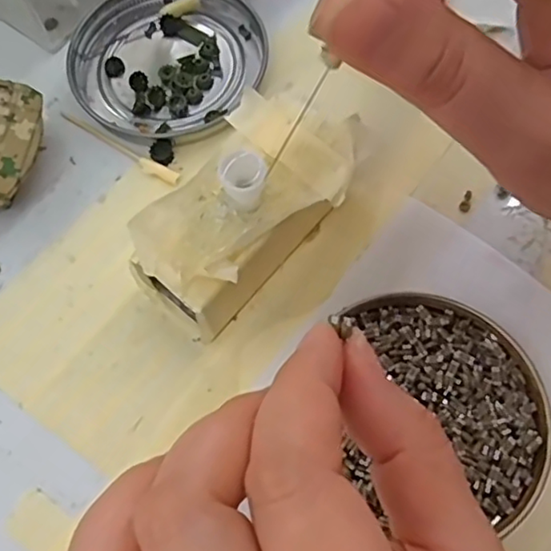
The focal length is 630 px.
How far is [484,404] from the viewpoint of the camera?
199 mm

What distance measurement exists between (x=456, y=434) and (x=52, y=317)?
142 millimetres

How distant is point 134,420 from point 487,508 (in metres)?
0.113

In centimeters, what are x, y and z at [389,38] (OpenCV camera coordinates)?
(2.3, -4.8, 12.6)

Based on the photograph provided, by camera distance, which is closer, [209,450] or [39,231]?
[209,450]

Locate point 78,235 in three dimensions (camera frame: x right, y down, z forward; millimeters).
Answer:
(-74, -15, 234)

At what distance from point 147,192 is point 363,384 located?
132mm

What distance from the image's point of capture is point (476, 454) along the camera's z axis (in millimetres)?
194

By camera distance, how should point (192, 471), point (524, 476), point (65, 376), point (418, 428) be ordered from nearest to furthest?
point (192, 471), point (418, 428), point (524, 476), point (65, 376)

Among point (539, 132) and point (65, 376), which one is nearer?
point (539, 132)

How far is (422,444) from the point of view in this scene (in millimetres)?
139

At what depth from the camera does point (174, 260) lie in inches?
7.47

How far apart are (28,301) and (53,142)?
0.067 m

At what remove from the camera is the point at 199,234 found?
0.197m

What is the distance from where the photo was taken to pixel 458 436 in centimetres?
19.6

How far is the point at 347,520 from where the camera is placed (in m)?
0.110

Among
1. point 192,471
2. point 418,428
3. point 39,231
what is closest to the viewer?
point 192,471

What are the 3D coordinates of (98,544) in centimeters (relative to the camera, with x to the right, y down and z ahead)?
(-3.3, 5.0, 11.7)

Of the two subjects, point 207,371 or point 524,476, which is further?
point 207,371

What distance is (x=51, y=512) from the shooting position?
0.199 metres

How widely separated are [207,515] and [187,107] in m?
0.180

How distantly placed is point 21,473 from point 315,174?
136 mm

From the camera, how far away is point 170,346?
0.713ft
